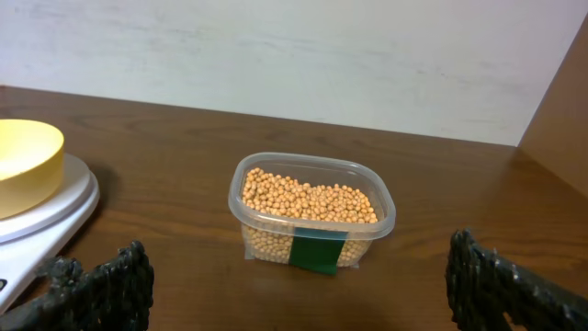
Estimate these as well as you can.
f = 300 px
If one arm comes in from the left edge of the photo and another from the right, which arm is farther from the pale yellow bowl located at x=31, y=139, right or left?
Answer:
right
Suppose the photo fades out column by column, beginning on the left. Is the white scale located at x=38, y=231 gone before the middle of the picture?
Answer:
yes
